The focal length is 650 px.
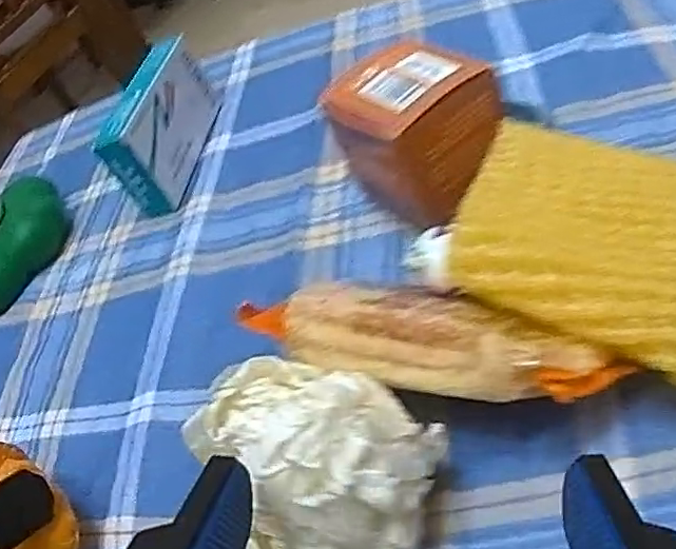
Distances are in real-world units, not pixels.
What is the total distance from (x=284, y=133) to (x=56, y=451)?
0.177 m

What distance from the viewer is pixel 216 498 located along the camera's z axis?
0.102 metres

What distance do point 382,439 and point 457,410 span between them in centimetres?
5.0

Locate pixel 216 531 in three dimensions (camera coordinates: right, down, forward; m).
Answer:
(-0.021, 0.042, 0.099)

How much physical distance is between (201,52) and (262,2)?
28.4 cm

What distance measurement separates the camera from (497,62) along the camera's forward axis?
28.4 cm

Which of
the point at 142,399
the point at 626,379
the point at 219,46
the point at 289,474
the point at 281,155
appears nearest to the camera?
the point at 289,474

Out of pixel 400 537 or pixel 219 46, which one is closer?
pixel 400 537

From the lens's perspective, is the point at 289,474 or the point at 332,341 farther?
the point at 332,341

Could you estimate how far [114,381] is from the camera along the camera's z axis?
9.54 inches

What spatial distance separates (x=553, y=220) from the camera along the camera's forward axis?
15.8 centimetres

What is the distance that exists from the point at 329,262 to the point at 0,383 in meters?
0.170

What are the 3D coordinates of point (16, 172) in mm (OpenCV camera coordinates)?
(-235, -75, 427)

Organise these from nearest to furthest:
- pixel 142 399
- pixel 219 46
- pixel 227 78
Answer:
pixel 142 399, pixel 227 78, pixel 219 46

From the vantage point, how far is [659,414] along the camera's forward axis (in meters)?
0.152

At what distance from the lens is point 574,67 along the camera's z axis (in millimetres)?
259

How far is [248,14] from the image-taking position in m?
1.953

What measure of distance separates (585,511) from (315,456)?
56 millimetres

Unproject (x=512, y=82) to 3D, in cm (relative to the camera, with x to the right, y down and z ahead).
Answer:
(7.5, -8.5, 26.8)

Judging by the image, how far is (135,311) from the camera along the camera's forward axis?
26.5 centimetres

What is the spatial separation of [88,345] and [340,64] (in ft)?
0.627

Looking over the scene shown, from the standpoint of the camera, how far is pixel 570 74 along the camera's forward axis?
25.8 centimetres

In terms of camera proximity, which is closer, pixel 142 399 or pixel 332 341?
pixel 332 341
